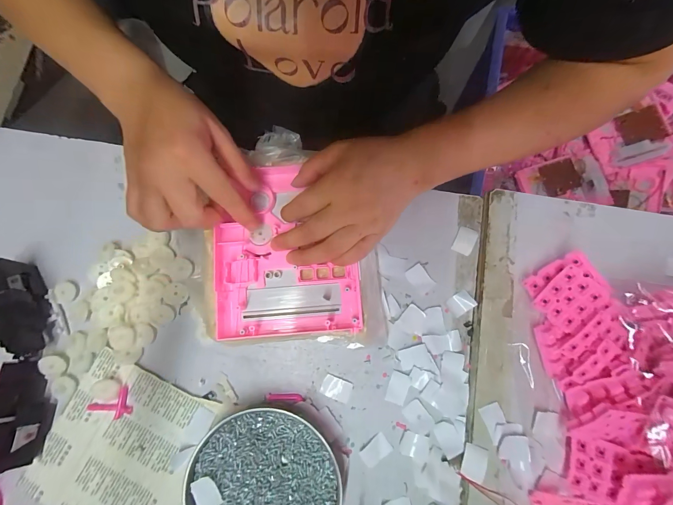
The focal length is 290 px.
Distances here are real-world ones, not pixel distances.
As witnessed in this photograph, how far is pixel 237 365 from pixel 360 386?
0.417 ft

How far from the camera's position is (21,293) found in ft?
0.93

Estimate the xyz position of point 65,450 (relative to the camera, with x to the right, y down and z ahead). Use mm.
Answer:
(-263, 192, 284)

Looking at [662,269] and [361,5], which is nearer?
[361,5]

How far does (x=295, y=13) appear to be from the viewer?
0.20m

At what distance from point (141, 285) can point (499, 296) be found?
0.37 meters

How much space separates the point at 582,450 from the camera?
0.857ft

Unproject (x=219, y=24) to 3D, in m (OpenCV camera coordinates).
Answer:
(-0.081, -0.159, 0.203)

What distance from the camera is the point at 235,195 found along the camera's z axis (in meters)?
0.25

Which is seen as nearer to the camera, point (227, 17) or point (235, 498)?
point (227, 17)

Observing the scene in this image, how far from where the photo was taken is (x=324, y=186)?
244 mm

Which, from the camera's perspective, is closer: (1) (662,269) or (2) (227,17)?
(2) (227,17)

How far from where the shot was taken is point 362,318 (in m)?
0.27

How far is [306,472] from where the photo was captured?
272mm

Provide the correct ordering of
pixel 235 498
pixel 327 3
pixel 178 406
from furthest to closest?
1. pixel 178 406
2. pixel 235 498
3. pixel 327 3

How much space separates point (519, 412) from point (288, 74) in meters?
0.37

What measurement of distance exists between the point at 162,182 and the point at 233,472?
260mm

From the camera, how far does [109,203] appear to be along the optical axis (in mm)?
328

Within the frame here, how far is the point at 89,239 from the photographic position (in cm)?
31.8

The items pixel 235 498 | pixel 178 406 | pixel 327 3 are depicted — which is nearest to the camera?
pixel 327 3

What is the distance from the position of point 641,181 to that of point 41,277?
1019 mm

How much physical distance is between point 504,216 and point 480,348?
139 mm

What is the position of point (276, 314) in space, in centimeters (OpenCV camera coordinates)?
(-5.7, 5.9, 27.8)
